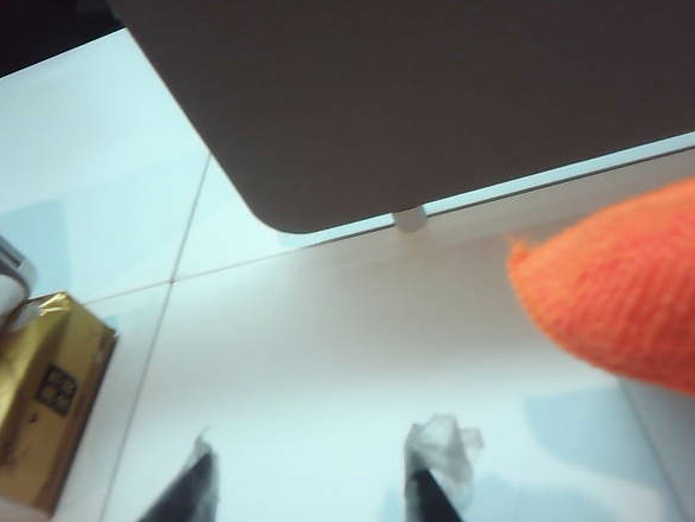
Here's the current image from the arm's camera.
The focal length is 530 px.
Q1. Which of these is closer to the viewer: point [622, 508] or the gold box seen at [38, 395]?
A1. point [622, 508]

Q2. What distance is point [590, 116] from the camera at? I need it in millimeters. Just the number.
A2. 314

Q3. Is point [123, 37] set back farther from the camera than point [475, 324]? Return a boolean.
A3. True

